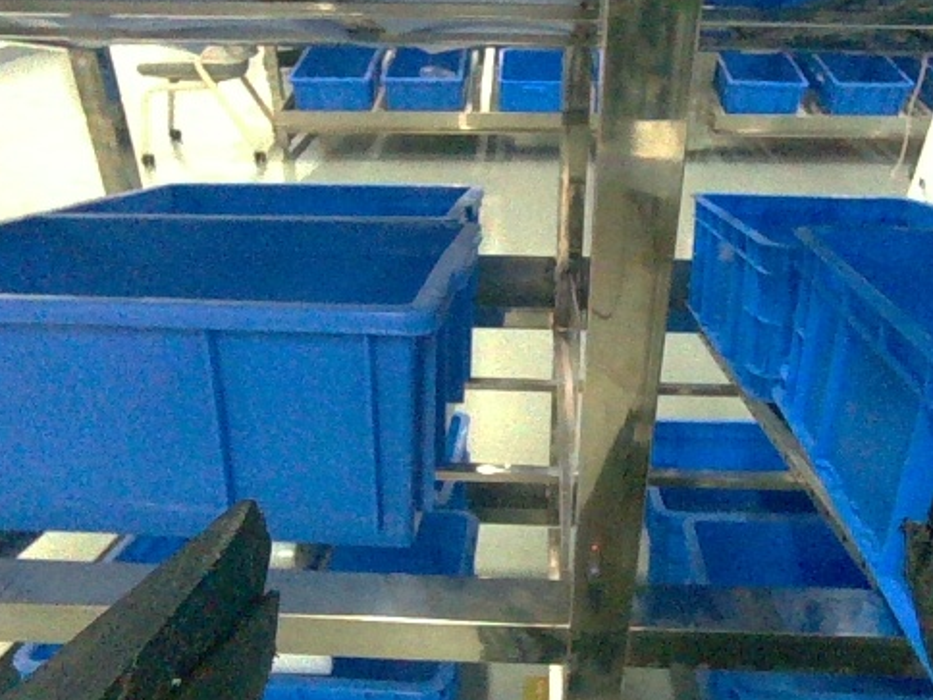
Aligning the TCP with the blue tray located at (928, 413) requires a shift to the right.
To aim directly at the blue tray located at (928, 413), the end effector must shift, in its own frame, down.
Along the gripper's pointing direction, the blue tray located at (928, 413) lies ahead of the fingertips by 28.8 cm.
